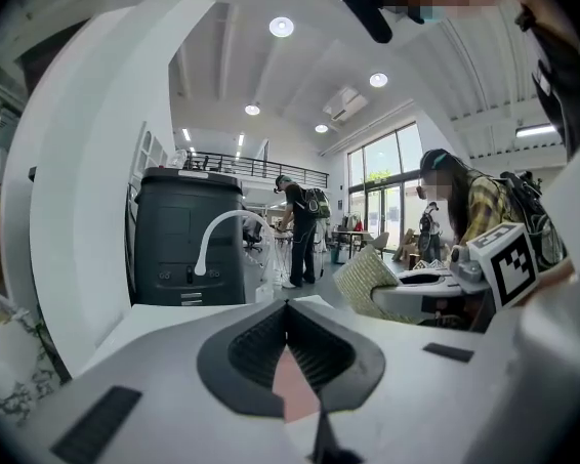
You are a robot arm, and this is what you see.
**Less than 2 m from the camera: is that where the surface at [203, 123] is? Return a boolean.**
false

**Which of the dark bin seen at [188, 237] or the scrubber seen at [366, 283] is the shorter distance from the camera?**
The scrubber is closer.

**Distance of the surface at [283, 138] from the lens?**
Estimated at 568.7 cm.

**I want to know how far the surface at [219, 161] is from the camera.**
Maybe 538.9 cm.

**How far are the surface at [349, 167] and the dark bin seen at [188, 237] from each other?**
My estimate is 710.1 cm.

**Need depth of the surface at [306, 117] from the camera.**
518.3 cm from the camera.

